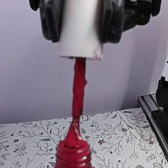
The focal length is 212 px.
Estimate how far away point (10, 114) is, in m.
0.75
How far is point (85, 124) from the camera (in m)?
0.62
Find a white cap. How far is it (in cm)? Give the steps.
Position in the image: (82, 1)
Edges: (64, 0), (99, 2)
Span in pixels = sqrt((99 - 64)^2 + (2 - 0)^2) = 35 px
True span: about 1.2 cm
Distance from the camera = focal length * true span / span in pixels = 212 * 1.2 / 35 = 7.3 cm
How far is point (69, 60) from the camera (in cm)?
67.5
